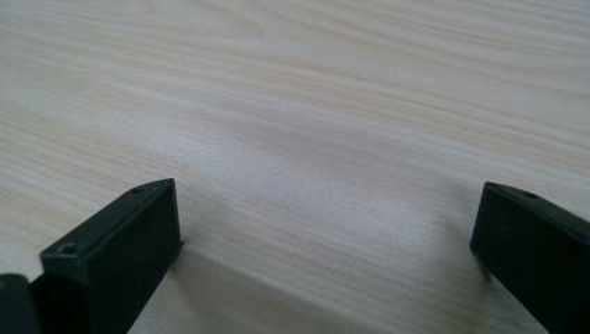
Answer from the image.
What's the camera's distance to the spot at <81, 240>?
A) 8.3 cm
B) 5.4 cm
B) 5.4 cm
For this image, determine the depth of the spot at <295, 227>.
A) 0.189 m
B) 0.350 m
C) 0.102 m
C) 0.102 m
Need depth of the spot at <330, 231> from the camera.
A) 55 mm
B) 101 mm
B) 101 mm
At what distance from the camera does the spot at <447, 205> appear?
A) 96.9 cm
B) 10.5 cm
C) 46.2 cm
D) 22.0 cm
B) 10.5 cm
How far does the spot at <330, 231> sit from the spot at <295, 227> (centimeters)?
1.2 cm.
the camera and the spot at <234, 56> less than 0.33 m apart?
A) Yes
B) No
A) Yes
